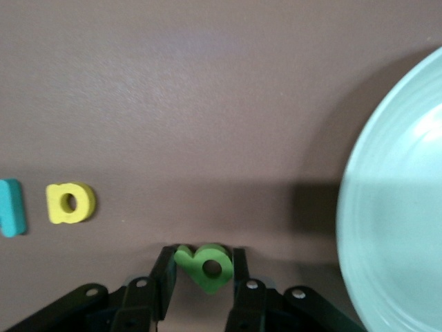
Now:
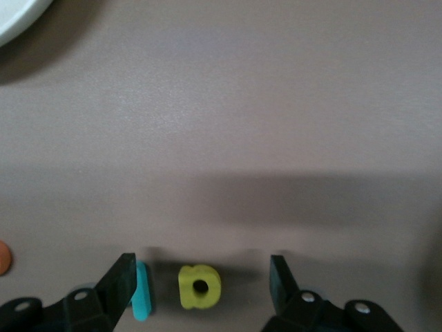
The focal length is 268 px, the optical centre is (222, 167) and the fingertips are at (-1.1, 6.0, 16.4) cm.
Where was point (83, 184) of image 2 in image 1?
out of view
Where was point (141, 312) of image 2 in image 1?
[8, 227]
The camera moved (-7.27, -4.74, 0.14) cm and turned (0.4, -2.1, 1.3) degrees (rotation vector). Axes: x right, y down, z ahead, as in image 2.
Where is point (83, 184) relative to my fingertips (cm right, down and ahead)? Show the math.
Match in image 1: out of view, so can't triangulate
Estimated depth ≈ 16.7 cm
Right of the camera = (x - centre x) × depth / focal length = (83 - 222) × 16.7 / 268 = -8.7 cm
Down from the camera = (y - centre y) × depth / focal length = (184 - 167) × 16.7 / 268 = 1.1 cm
Offset = (right, down, depth) - fingertips = (-8.7, 1.1, 16.7) - (-1.1, 6.0, 16.4) = (-7.6, -4.9, 0.3) cm
Would the fingertips close on that exact spot? no
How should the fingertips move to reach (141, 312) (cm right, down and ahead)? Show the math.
Match in image 1: (8, 227)
Lens distortion: small
Corrected for the turn = (8, 227) rotated by (-0.4, 2.1, -1.3) degrees = (25, 232)
Parallax in x = 25 - 141 = -116 px
Pixels from centre = 25 - 222 = -197 px
Depth = (focal length × move right - pixels from centre × move ahead) / parallax = (268 × (-7.27) - (-197) × 0.14) / (-116) = (-1948.36 - (-27.58)) / (-116) = -1920.78 / (-116) = 16.6 cm
Right of the camera = (x - centre x) × depth / focal length = (141 - 222) × 16.6 / 268 = -5.0 cm
Down from the camera = (y - centre y) × depth / focal length = (312 - 167) × 16.6 / 268 = 9.0 cm
Offset = (right, down, depth) - fingertips = (-5.0, 9.0, 16.6) - (-1.1, 6.0, 16.4) = (-3.9, 3.0, 0.2) cm
Would the fingertips close on that exact spot? no
